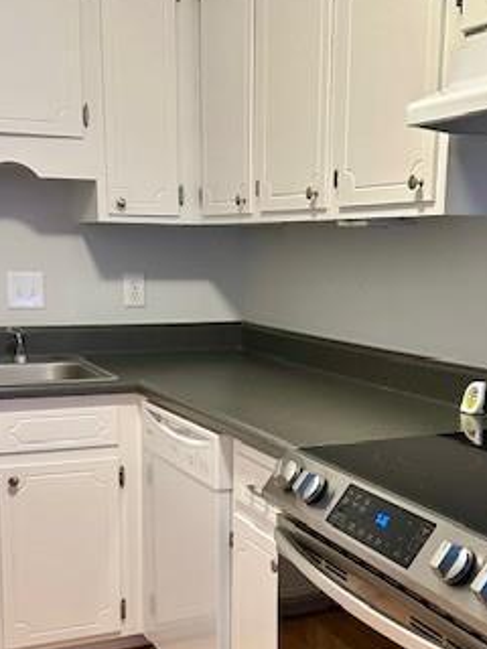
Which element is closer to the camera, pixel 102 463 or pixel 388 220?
pixel 388 220

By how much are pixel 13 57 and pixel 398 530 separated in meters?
2.10

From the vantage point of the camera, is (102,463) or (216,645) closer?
(216,645)

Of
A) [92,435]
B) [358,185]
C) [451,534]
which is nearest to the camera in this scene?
[451,534]

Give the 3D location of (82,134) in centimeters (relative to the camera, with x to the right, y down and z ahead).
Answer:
(-51, -59, 294)

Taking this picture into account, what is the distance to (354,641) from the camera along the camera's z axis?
1446 millimetres

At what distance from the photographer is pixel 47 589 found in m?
2.64

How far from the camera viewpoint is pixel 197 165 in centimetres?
310

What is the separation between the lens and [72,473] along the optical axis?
2.65 metres

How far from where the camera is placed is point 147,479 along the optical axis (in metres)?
2.64

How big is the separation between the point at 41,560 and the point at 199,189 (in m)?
1.33

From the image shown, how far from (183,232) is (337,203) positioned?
4.17 feet

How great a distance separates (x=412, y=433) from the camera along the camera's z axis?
6.28ft

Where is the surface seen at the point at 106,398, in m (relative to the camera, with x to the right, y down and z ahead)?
(-0.41, 0.22, 2.67)

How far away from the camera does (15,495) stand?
102 inches

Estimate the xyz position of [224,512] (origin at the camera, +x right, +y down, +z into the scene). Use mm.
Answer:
(-46, 447, 2097)

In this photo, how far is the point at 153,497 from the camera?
258 cm

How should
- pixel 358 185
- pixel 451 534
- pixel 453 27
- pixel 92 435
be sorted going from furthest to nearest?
pixel 92 435 > pixel 358 185 > pixel 453 27 > pixel 451 534

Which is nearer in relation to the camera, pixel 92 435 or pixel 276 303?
pixel 92 435

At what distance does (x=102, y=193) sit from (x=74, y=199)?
247 mm

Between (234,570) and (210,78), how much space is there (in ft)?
5.40

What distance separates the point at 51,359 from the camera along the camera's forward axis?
3.13m

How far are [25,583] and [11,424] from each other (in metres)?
0.48
